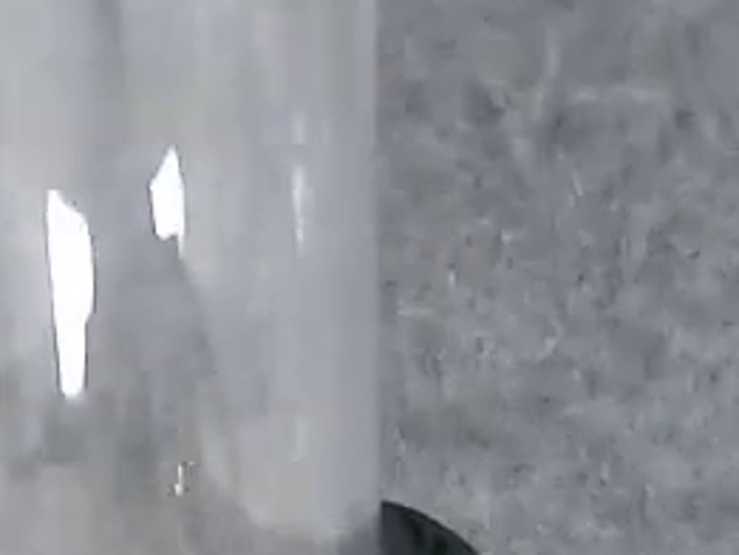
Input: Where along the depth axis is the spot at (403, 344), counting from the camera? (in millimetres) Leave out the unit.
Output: 223
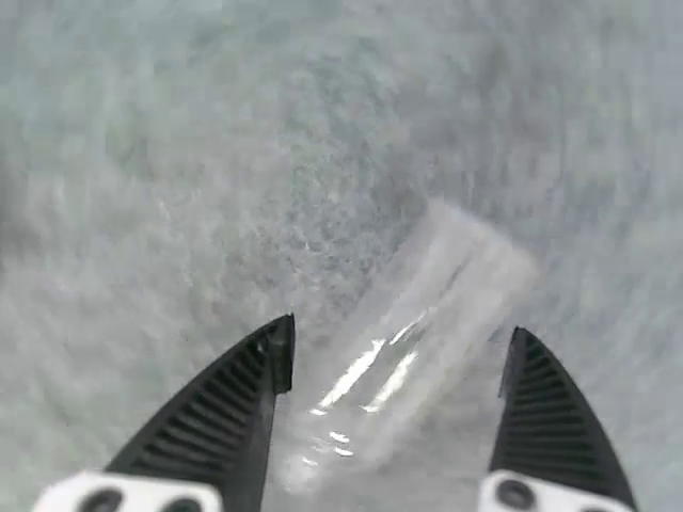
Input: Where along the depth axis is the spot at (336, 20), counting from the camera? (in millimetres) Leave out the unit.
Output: 168
